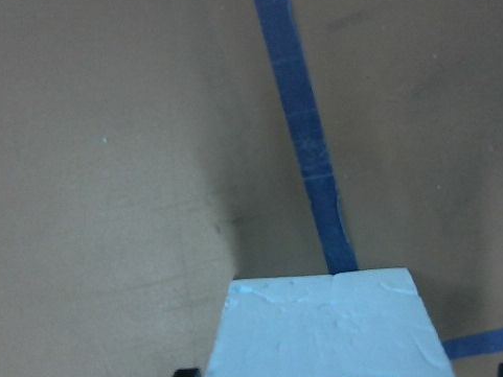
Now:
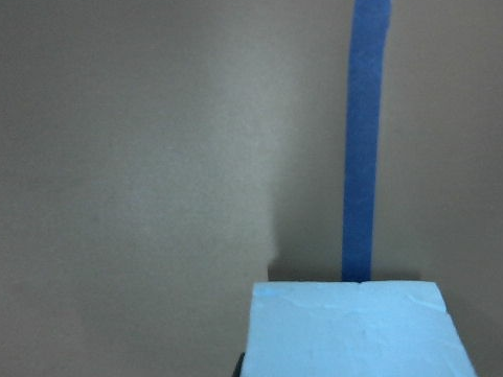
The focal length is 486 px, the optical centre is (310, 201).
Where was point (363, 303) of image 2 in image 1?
moved
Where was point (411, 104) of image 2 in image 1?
out of view
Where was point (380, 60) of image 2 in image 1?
out of view
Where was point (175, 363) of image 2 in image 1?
out of view
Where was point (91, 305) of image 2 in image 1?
out of view
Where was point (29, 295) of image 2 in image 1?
out of view
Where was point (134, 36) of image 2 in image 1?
out of view
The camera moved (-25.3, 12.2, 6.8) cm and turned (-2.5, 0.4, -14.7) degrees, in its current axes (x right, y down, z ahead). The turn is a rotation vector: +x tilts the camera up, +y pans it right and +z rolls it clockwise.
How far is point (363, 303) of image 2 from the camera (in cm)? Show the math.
Same point in image 1: it moved, so can't triangulate
Depth ≈ 14.6 cm
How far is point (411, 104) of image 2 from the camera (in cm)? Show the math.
Same point in image 1: out of view, so can't triangulate
Depth ≈ 14.5 cm
